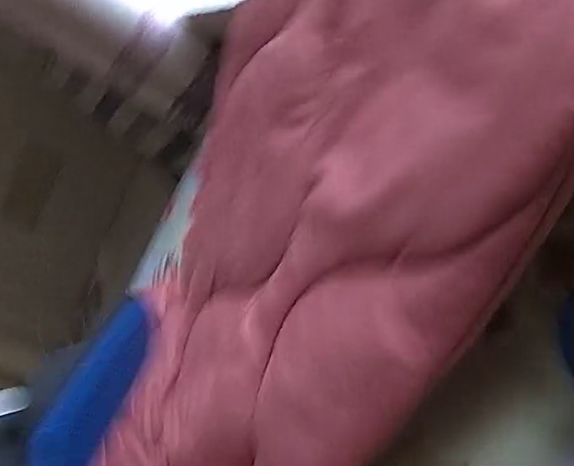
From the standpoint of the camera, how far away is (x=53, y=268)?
3.621 feet

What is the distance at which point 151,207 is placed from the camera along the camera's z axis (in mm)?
895

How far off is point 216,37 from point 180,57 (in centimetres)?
3.3

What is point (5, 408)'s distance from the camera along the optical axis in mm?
78

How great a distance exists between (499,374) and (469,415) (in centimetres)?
1.4

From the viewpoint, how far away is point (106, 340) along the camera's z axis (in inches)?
4.15

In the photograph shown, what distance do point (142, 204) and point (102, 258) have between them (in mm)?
206

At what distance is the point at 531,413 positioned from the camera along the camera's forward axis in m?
0.109

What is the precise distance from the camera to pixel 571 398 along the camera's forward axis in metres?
0.102

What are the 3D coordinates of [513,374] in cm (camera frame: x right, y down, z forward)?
(5.5, 3.7, 11.7)

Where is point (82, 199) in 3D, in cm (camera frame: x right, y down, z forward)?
(-45.9, -6.3, 108.6)

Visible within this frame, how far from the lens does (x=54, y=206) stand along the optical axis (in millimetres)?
1067

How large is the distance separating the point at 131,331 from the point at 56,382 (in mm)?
30

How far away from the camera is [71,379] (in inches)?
3.52

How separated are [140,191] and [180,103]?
616mm

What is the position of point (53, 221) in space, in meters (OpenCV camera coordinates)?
(-0.527, -0.010, 1.074)

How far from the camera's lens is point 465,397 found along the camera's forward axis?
0.127 metres

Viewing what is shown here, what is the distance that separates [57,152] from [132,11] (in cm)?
79.7
